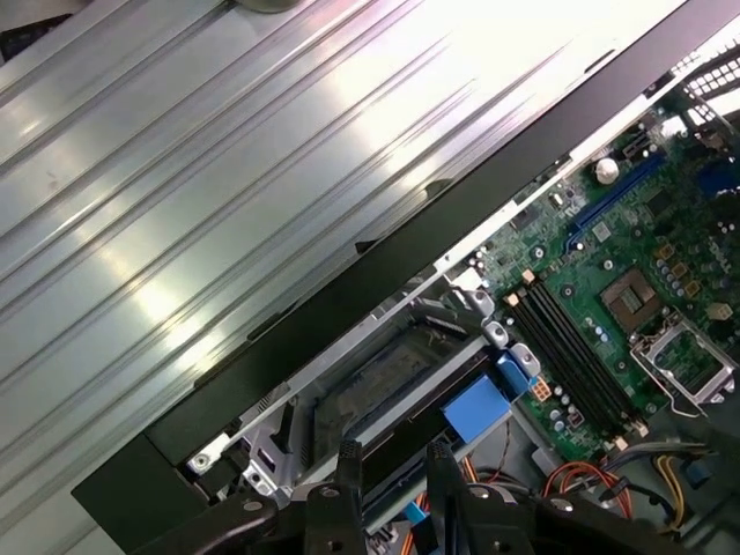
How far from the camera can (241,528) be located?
9.2 centimetres

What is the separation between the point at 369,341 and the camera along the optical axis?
0.351 meters

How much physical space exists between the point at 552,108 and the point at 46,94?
0.345 meters

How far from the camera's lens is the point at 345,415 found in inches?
10.59

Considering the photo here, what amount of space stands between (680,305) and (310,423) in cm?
30.5

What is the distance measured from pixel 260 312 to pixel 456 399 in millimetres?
194

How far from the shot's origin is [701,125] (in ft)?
1.168

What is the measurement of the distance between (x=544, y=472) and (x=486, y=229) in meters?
0.260

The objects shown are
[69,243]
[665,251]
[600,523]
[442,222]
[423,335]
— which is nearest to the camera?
[600,523]

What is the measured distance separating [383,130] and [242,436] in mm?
258

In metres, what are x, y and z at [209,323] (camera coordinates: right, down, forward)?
(-0.121, 0.030, 0.345)

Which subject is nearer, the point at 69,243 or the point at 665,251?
the point at 69,243

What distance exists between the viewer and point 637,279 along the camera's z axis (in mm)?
357

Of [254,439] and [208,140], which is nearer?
[254,439]

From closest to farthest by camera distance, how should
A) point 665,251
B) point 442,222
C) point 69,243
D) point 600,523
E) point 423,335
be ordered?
point 600,523 < point 442,222 < point 423,335 < point 69,243 < point 665,251

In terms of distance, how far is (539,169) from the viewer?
0.188 metres

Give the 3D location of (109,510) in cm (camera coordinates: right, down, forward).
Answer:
(-9.9, 8.6, 17.1)

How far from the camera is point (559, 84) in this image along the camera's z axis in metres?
0.370

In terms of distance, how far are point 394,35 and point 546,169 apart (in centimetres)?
22.4

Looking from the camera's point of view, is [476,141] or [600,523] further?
[476,141]

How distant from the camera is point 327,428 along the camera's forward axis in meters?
0.270

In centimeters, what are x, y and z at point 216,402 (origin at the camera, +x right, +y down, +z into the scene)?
(-5.9, 4.6, 17.4)

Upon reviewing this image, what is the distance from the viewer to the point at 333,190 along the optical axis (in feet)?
1.157
